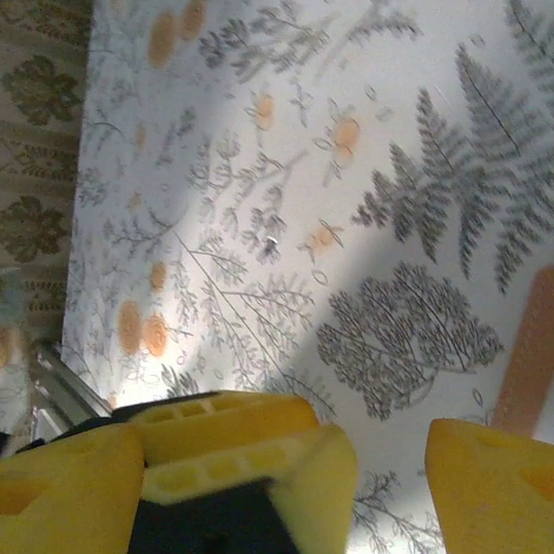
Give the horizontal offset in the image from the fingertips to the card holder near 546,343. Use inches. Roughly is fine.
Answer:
Something like 3 in to the right.
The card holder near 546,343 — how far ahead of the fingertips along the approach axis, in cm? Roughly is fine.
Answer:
The card holder near 546,343: 4 cm.
